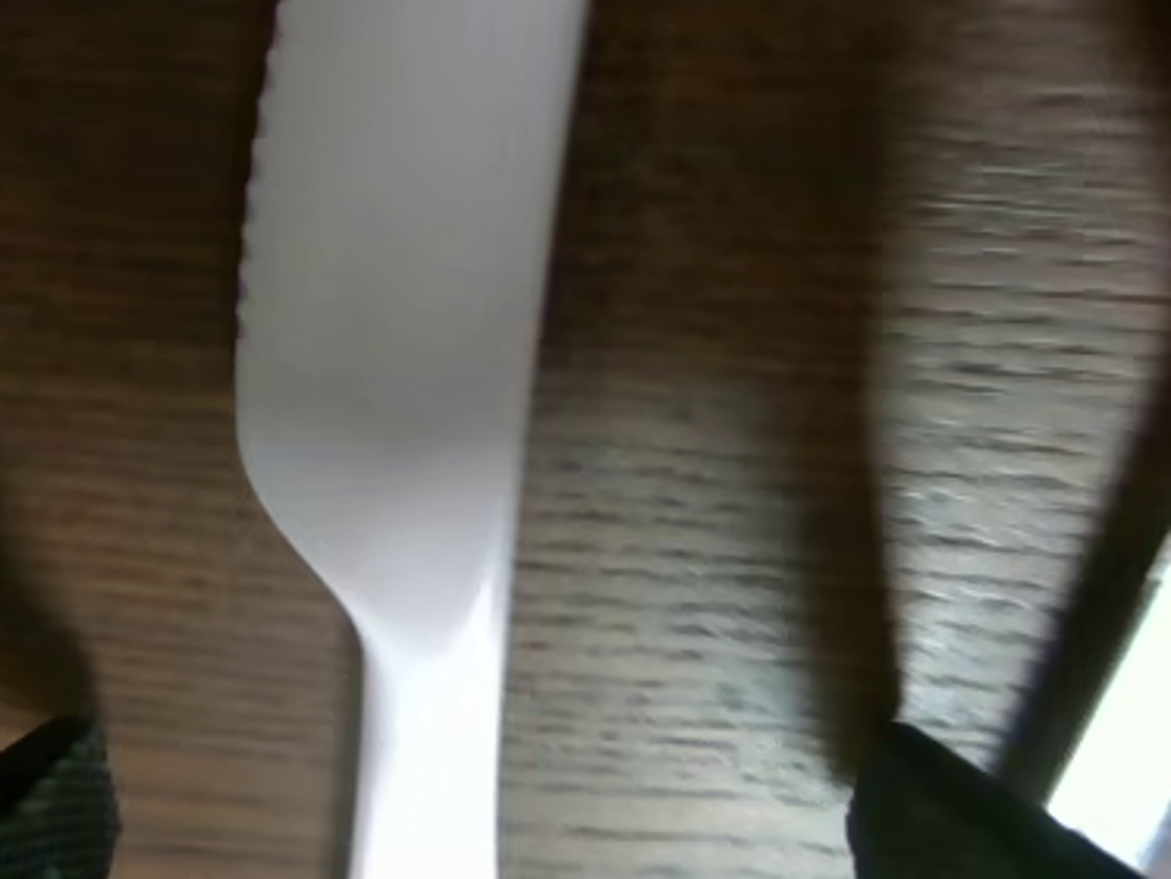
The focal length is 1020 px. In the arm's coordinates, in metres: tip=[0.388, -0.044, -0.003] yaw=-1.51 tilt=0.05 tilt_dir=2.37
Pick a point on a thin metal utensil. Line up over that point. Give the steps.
Thin metal utensil: at (412, 108)
Where the gripper would land: (471, 732)
Gap right in the picture ≈ -0.004 m
Gap up in the picture ≈ 0.060 m
Picture right, in the arm's axes = (cos(yaw), sin(yaw)) = (cos(-1.51), sin(-1.51)) = (0.061, -0.998)
Picture up, in the arm's axes = (-sin(yaw), cos(yaw)) = (0.998, 0.061)
Move = gap right * picture right + gap up * picture up = -0.004 * (0.061, -0.998) + 0.060 * (0.998, 0.061) = (0.060, 0.008) m
Target = tip + move = (0.388, -0.044) + (0.060, 0.008) = (0.448, -0.036) m
Distance to move = sqrt(0.060^2 + 0.008^2) = 0.061 m
Lined up already (within 0.02 m)? 0.061 >= 0.02, so no
